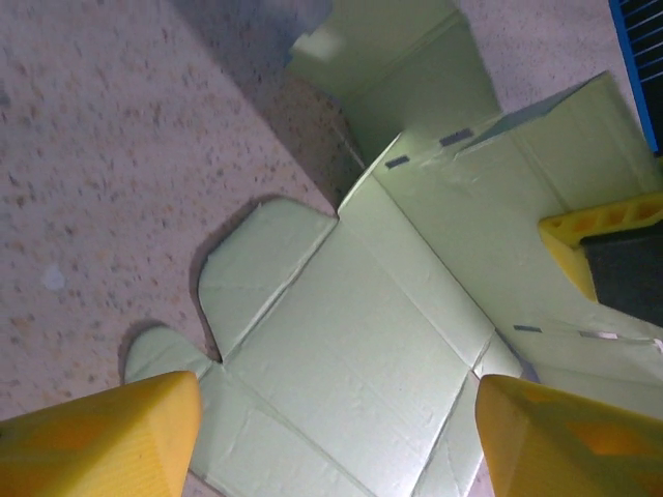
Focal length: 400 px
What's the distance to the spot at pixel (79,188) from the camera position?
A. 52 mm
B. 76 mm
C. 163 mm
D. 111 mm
C. 163 mm
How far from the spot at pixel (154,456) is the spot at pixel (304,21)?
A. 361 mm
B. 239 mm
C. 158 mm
B. 239 mm
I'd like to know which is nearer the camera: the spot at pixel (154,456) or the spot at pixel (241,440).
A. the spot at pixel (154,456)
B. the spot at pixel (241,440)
A. the spot at pixel (154,456)
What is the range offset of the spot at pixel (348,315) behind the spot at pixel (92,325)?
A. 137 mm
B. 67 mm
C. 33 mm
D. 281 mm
B. 67 mm
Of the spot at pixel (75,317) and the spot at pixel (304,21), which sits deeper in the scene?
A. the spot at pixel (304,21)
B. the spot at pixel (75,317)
A. the spot at pixel (304,21)
